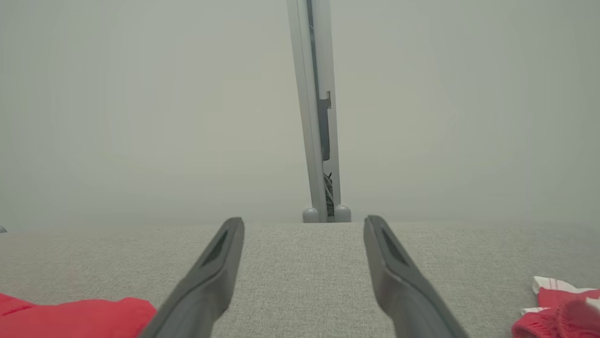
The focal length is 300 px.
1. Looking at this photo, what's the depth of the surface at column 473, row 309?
239 millimetres
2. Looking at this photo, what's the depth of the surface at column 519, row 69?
556 millimetres
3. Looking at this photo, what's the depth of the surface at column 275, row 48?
619 millimetres
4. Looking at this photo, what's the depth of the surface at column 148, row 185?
760 millimetres
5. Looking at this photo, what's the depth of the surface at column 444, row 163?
639 millimetres
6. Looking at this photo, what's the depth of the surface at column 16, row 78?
704 millimetres
